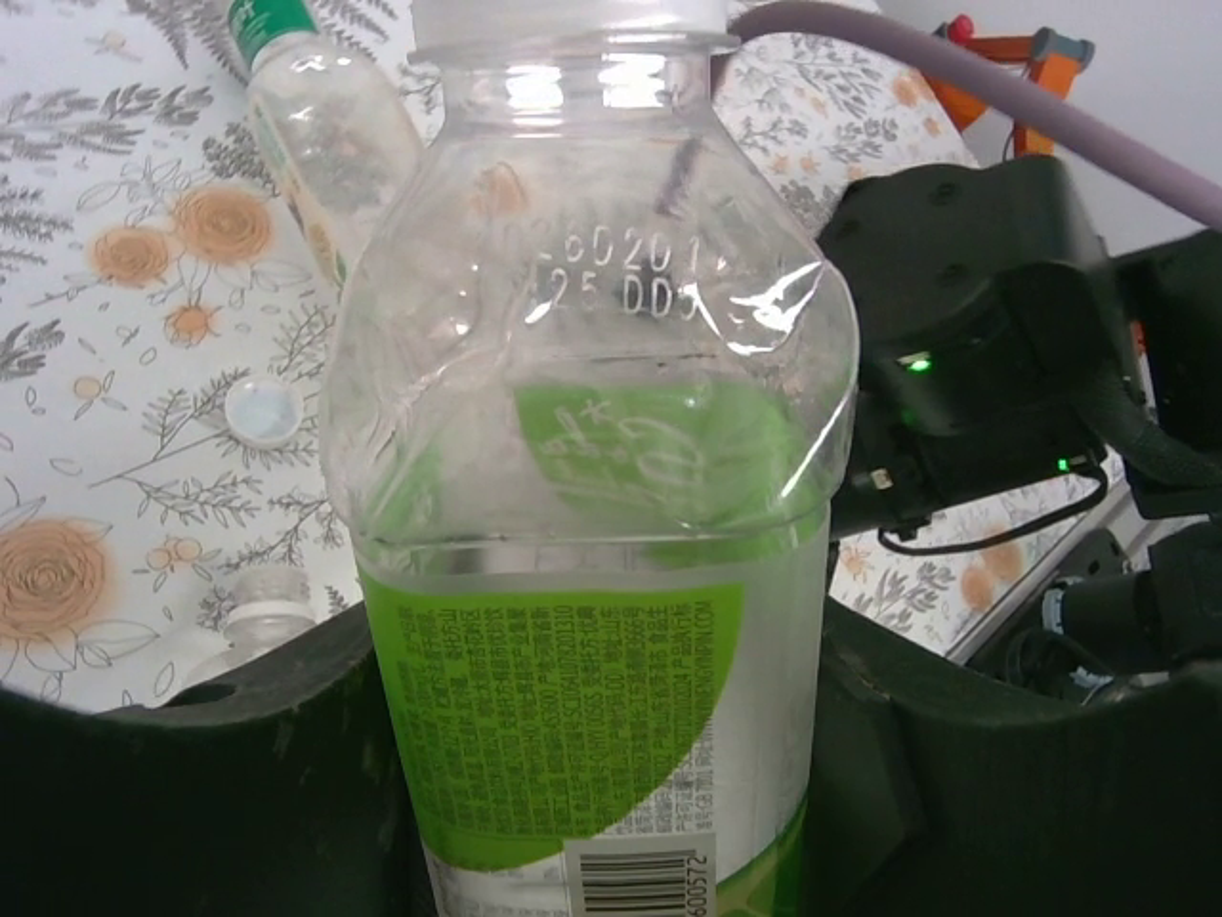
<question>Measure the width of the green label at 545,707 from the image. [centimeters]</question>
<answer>3.4 cm</answer>
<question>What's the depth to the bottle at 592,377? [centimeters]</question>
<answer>7.0 cm</answer>
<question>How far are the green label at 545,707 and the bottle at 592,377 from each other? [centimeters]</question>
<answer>3.4 cm</answer>
